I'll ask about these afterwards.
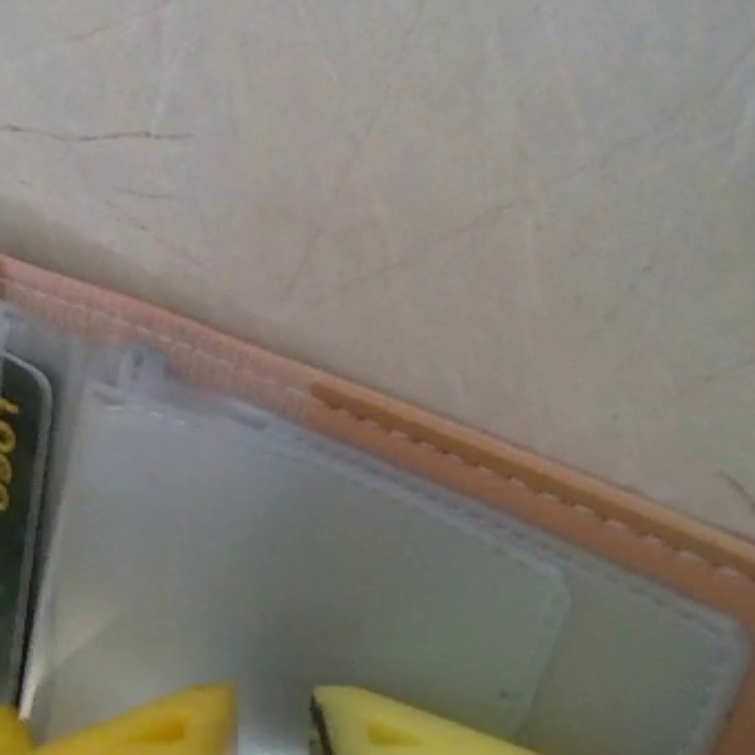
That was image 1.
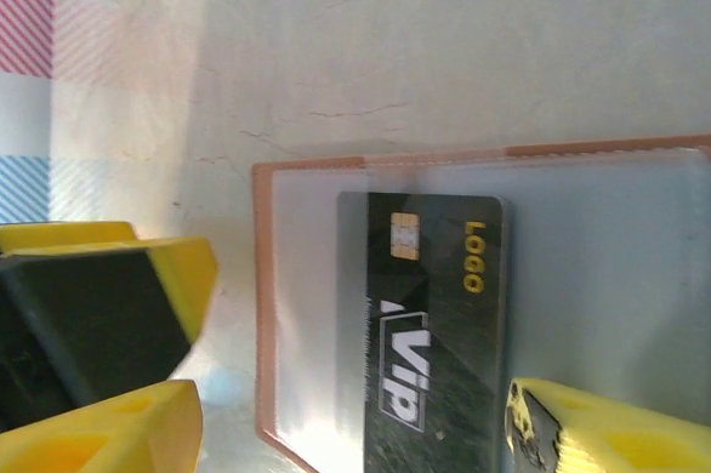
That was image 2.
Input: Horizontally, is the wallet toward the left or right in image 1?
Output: left
